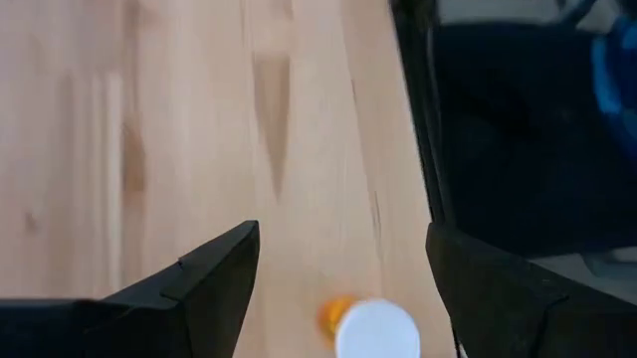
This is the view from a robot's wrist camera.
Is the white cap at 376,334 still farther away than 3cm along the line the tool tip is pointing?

yes

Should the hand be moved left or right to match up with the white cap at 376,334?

right

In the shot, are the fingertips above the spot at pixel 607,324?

yes

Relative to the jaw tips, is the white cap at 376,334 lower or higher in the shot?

lower

